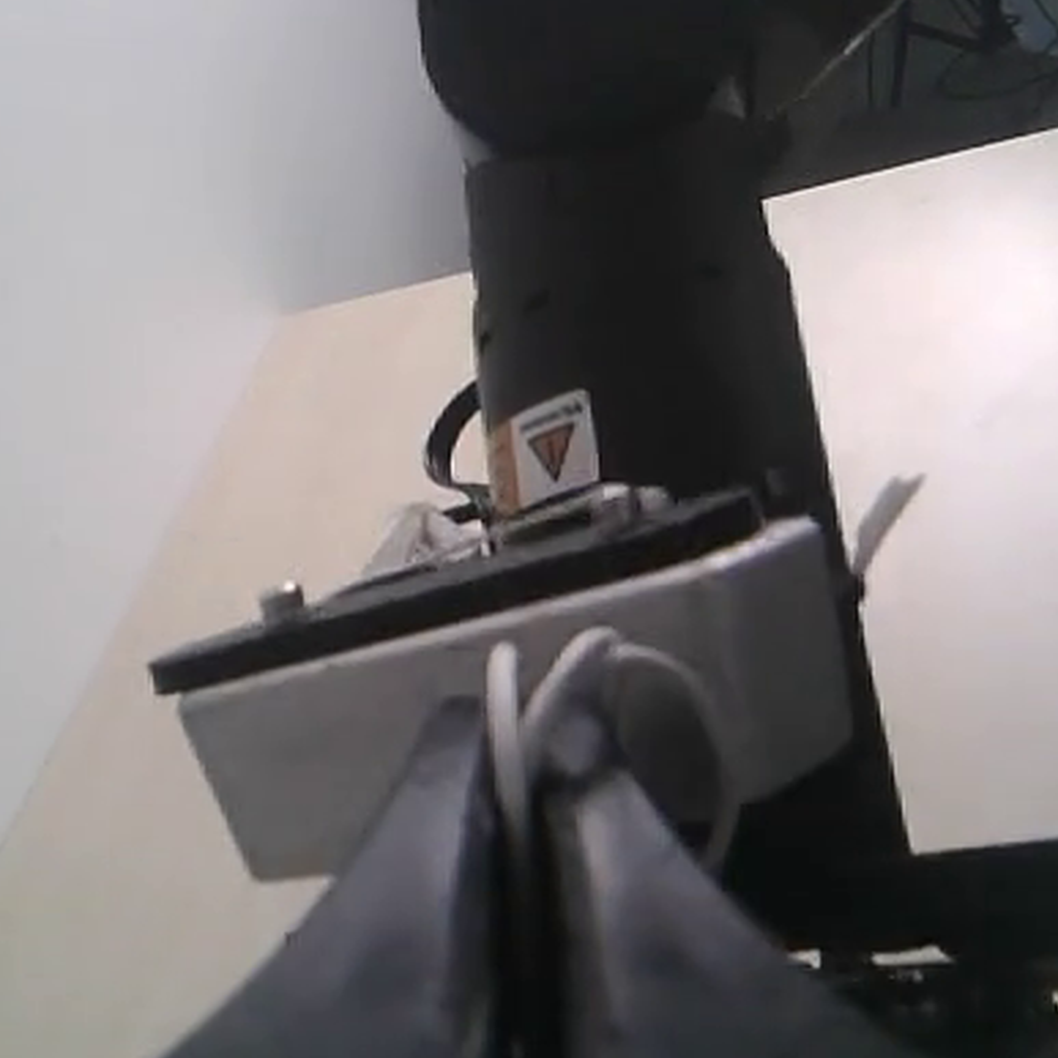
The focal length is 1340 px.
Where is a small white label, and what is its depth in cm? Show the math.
Location: (548, 444)
Edges: (529, 410), (559, 493)
Apparent span = √((559 - 529)² + (493 - 410)²) = 88 px
Physical span ≈ 1.6 cm
Distance = focal length · physical span / apparent span = 1340 · 1.6 / 88 = 24.4 cm
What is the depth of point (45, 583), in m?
0.87
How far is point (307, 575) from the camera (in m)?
0.88
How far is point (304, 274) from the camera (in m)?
1.22
